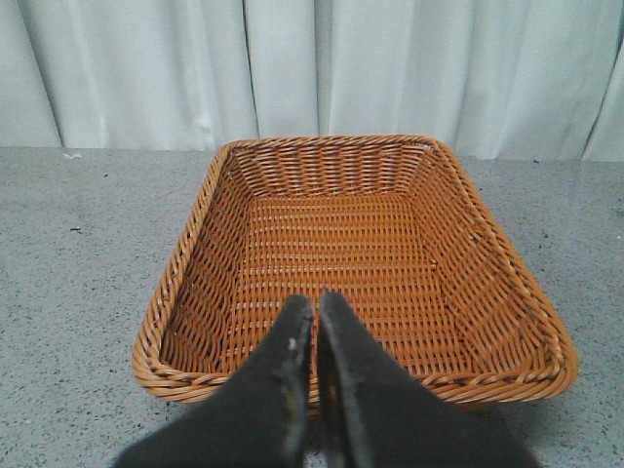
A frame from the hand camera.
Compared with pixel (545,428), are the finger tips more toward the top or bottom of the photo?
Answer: top
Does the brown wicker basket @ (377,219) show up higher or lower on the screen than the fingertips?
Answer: higher
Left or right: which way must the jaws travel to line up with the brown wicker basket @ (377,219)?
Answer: right
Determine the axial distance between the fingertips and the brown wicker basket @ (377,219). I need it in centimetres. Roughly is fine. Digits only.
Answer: 35
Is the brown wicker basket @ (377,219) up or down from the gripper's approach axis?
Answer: down
